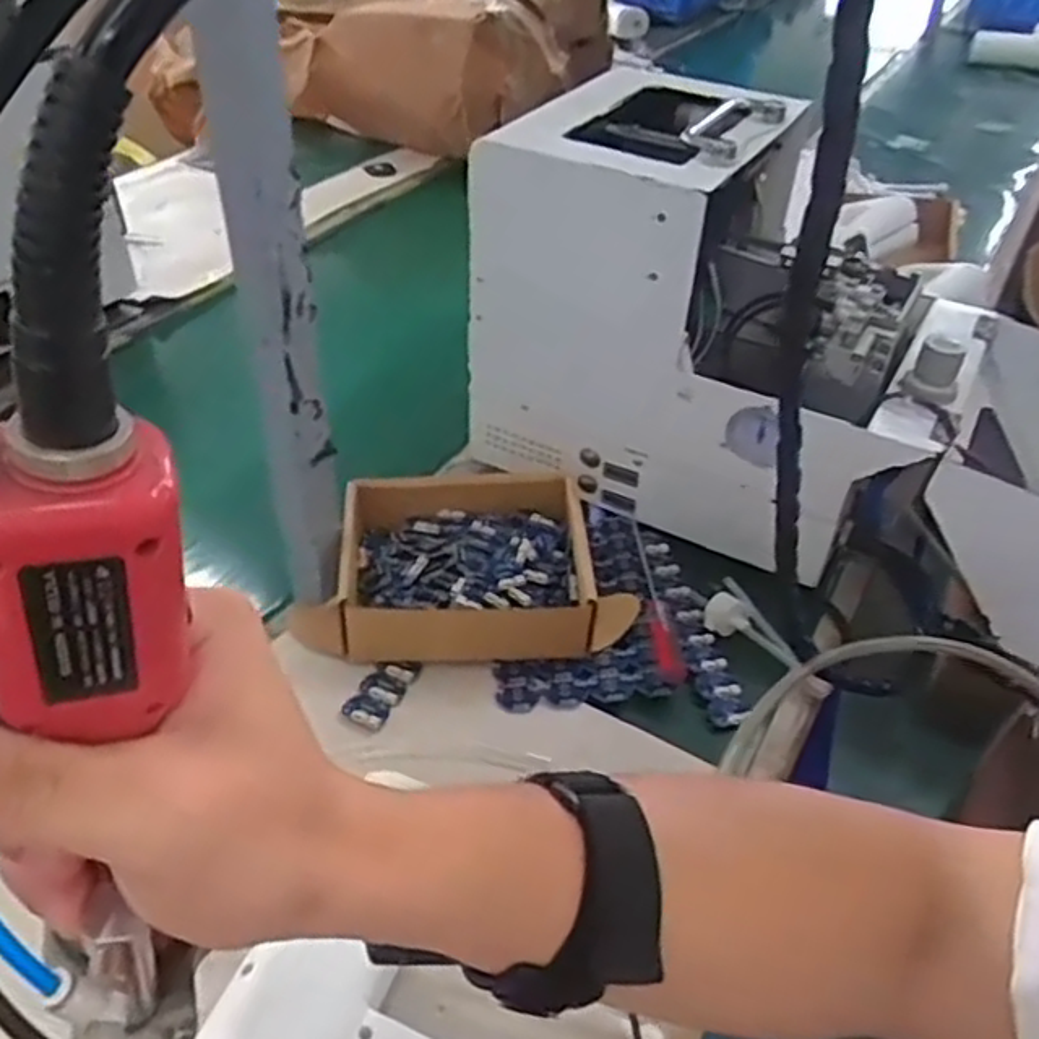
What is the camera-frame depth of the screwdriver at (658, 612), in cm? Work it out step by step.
Edges: (630, 521), (683, 682)
True span parallel to the image plane ≈ 12.0 cm
Span in pixels = √((683 − 630)² + (682 − 521)²) = 169 px
Focal length ≈ 940 px
Distance = focal length × true span ÷ span in pixels = 940 × 12.0 ÷ 169 = 66.7 cm
